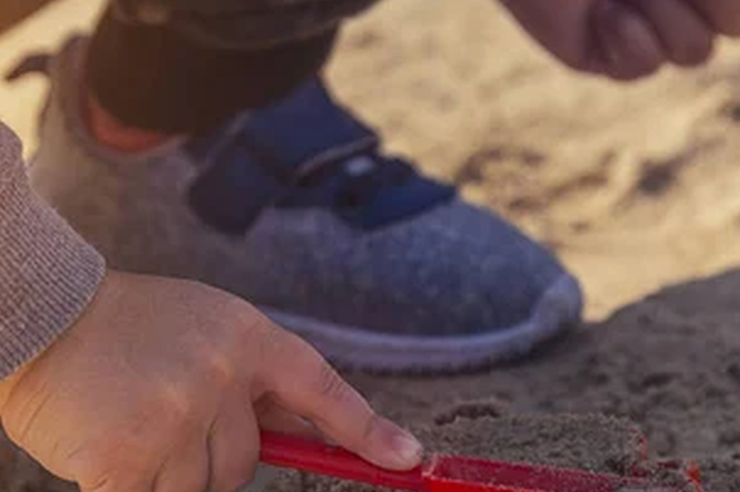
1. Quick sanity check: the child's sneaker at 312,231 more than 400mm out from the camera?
Yes.
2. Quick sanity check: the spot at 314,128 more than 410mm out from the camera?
Yes.
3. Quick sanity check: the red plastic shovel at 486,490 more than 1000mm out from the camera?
No.
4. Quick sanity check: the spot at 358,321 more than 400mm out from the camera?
Yes.
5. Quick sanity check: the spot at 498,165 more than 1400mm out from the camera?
No.
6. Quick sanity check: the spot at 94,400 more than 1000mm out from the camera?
No.
